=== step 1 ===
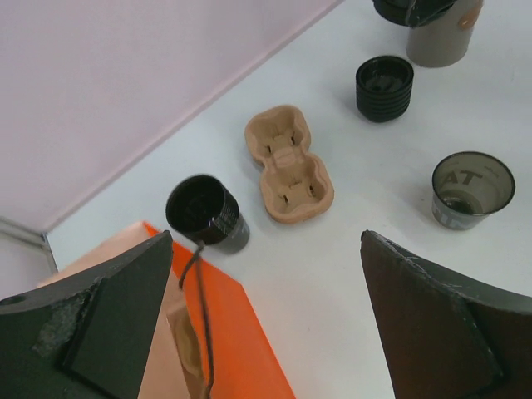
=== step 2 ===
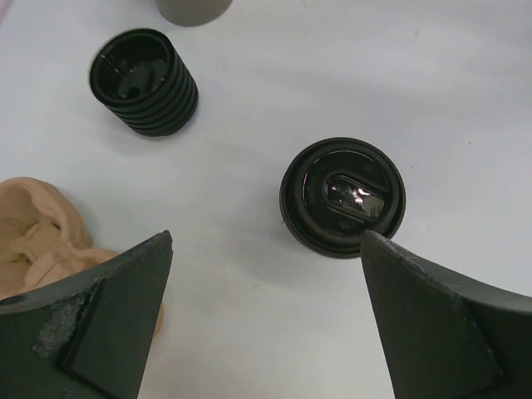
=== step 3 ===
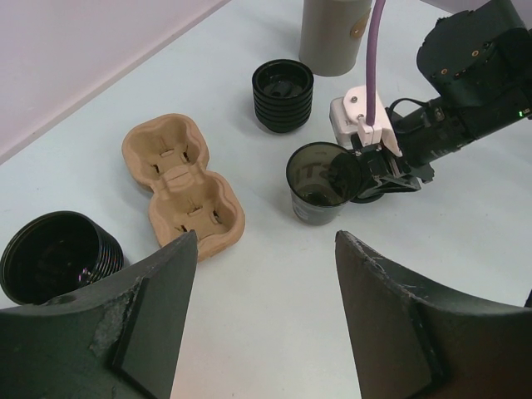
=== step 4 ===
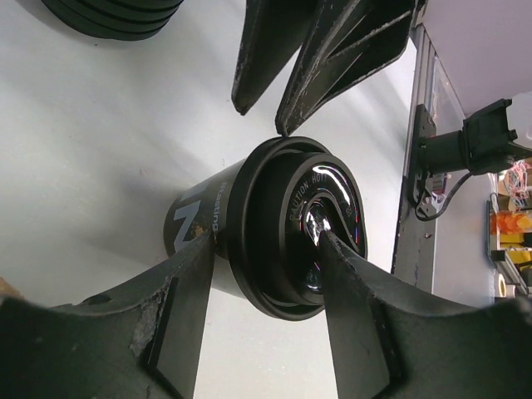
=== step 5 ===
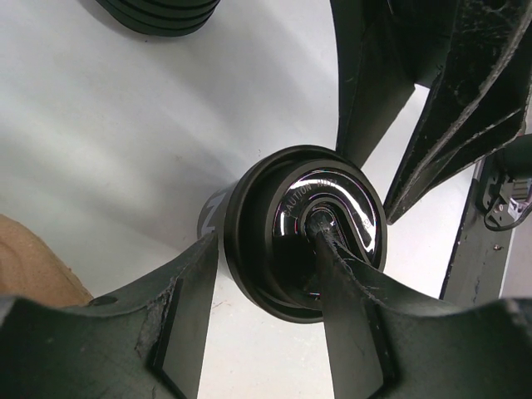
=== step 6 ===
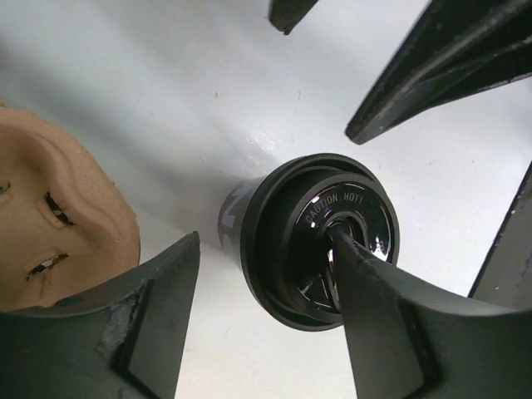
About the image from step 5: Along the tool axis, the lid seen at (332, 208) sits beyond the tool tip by 1.5 cm.
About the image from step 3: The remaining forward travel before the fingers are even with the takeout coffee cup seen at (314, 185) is 21.3 cm.
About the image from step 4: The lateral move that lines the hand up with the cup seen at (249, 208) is 0.6 cm left.
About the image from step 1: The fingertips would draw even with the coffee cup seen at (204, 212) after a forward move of 22.3 cm.
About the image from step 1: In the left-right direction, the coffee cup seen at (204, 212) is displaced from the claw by 9.6 cm left.
